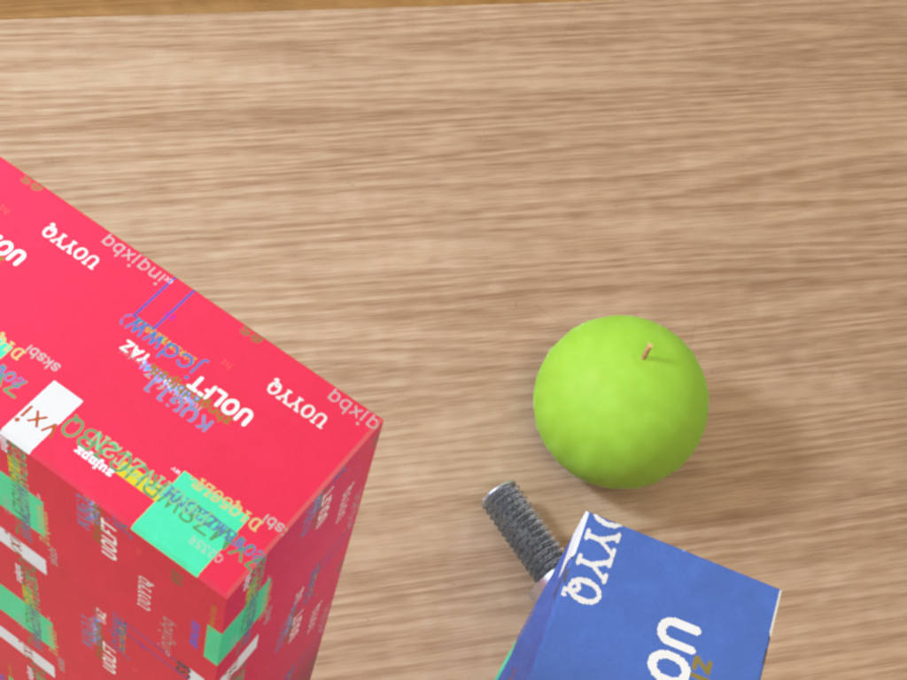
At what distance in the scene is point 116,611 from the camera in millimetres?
347

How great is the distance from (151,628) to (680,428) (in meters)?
0.376

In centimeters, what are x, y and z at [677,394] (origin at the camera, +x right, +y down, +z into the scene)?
(10.0, 2.4, 67.4)

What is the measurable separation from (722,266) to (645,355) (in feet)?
0.531

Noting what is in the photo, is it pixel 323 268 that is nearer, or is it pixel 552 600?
pixel 552 600

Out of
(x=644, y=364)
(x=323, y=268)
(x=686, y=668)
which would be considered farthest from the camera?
(x=323, y=268)

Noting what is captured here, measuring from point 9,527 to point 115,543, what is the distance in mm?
45

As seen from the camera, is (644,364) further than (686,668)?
Yes

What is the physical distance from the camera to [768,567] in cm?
71.5

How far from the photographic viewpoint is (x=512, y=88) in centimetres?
86.2

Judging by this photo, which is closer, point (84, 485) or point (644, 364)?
point (84, 485)

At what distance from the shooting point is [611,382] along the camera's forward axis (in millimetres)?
670

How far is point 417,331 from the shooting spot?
2.475 ft

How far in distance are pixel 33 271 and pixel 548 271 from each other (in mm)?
476

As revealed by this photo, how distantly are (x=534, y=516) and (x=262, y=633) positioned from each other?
1.106 ft

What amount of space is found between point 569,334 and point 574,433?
5.1 centimetres

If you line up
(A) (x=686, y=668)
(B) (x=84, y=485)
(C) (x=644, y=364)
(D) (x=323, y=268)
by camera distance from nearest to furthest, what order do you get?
(B) (x=84, y=485)
(A) (x=686, y=668)
(C) (x=644, y=364)
(D) (x=323, y=268)

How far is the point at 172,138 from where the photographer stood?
79.5 cm

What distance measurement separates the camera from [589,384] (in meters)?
0.672

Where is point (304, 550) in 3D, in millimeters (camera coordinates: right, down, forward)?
(-34, 48, 342)

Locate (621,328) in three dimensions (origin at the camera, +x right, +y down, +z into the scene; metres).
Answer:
(0.076, -0.005, 0.688)

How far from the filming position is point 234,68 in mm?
831

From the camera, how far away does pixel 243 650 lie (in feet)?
1.139
